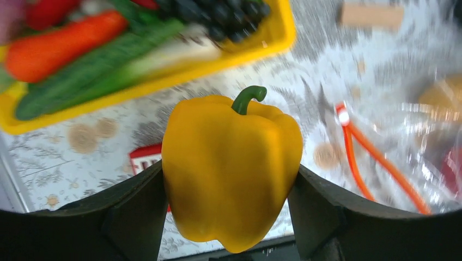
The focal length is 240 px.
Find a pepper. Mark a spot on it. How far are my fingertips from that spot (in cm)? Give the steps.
Where the fingertips would meet: pixel (228, 162), depth ≈ 14.9 cm
Pepper: pixel (233, 141), depth ≈ 11.0 cm
Ahead = object depth - fingertip depth = 11.0 - 14.9 = -3.9 cm
Right of the fingertips ≈ 0.3 cm
Down from the fingertips ≈ -1.5 cm
Distance = √(ahead² + right² + down²) = √((-3.9)² + 0.3² + (-1.5)²) = 4.2 cm
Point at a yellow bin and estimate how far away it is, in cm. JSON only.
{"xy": [273, 39], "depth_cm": 27.0}
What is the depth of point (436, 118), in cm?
32.8
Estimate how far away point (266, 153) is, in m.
0.11
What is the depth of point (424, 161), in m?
0.34
